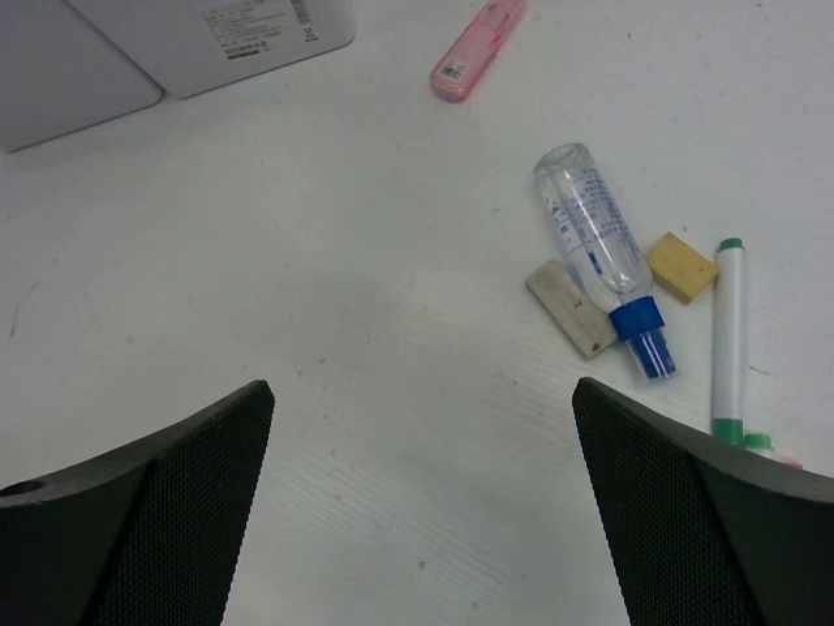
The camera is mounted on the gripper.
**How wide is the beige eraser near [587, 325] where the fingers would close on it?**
2.0 cm.

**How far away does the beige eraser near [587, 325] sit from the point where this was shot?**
26.2 cm.

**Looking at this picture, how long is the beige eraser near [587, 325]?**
5.4 cm.

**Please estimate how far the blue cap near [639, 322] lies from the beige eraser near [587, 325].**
2.6 cm.

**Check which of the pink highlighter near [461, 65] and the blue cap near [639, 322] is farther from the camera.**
The pink highlighter.

